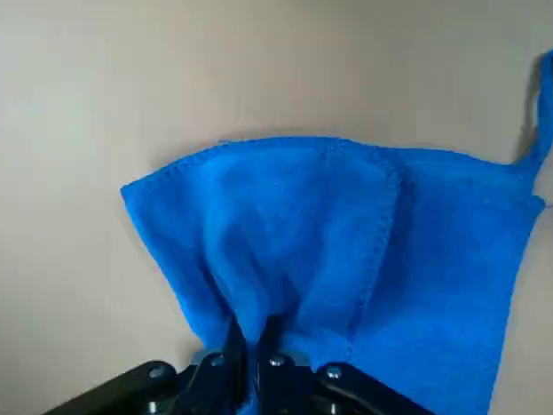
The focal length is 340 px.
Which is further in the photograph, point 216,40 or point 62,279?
point 62,279

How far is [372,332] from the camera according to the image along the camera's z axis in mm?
160

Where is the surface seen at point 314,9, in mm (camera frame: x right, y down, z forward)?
(16, -85, 147)

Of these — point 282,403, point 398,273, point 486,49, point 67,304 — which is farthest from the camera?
point 67,304

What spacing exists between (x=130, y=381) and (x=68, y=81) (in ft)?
0.491

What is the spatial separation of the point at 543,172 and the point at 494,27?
0.071 metres

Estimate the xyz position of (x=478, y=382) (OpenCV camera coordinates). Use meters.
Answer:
(0.097, 0.084, 0.162)

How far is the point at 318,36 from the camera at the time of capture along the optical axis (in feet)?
0.485

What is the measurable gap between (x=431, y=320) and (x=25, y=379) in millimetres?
222

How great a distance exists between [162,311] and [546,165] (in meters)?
0.197

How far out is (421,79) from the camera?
0.468ft

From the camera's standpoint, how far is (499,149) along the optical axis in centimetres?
14.4

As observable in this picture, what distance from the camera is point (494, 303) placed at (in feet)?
0.535

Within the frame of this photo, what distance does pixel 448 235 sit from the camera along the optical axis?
164 mm

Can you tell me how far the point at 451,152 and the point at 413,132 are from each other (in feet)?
0.085

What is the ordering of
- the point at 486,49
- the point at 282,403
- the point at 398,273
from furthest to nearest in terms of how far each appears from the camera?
the point at 398,273, the point at 486,49, the point at 282,403

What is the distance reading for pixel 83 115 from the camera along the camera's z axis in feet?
0.567

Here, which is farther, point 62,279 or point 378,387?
point 62,279

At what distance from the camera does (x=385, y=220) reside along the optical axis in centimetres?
16.0

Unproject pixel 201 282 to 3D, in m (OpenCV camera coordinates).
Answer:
(-0.035, 0.035, 0.161)

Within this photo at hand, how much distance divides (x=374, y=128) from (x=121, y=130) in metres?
0.121

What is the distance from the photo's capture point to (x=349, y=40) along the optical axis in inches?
5.74

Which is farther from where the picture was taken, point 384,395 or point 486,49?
point 486,49
